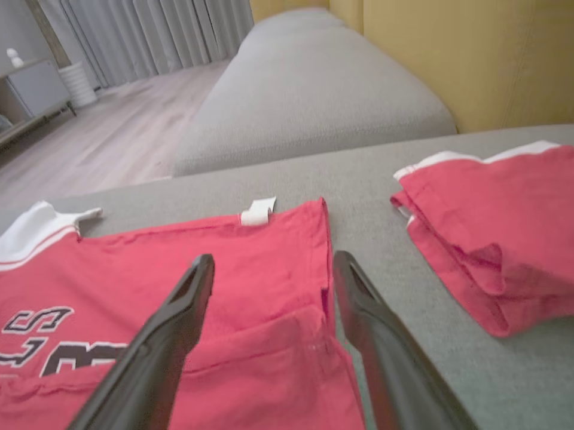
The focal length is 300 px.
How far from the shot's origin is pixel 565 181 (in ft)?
0.729

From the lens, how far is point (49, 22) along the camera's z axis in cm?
261.2

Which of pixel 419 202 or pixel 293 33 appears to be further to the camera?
pixel 293 33

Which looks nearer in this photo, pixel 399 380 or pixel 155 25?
pixel 399 380

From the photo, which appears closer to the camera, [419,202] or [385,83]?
[419,202]

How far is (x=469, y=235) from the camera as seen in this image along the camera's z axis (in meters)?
0.191

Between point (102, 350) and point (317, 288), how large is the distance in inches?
6.28

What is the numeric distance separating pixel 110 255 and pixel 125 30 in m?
3.877

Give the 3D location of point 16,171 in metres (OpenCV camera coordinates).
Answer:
(-1.737, -0.285, 1.774)

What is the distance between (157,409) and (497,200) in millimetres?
231

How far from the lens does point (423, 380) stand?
0.060 meters

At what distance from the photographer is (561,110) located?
1.497 ft

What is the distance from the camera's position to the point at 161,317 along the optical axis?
0.076 metres

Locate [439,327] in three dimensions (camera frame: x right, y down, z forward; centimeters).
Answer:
(9.3, 6.9, 17.9)

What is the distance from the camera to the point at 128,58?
10.932ft

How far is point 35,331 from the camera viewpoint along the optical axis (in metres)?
0.220

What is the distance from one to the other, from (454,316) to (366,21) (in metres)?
1.430

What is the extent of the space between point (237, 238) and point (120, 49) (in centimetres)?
398.7

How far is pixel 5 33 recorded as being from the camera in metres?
2.334

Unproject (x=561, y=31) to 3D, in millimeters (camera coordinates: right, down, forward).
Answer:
(359, -241, 403)

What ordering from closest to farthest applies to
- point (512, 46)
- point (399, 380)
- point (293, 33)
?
point (399, 380) < point (512, 46) < point (293, 33)

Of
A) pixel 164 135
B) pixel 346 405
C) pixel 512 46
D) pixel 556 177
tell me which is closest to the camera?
pixel 346 405

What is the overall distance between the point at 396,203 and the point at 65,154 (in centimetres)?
219.0
